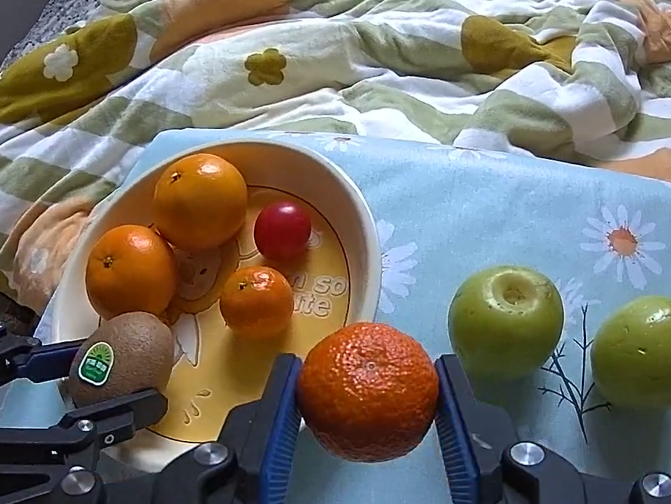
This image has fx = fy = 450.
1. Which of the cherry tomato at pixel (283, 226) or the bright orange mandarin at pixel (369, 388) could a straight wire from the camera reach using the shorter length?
the bright orange mandarin
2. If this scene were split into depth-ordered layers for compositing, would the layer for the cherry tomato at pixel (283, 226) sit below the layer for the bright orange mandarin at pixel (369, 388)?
yes
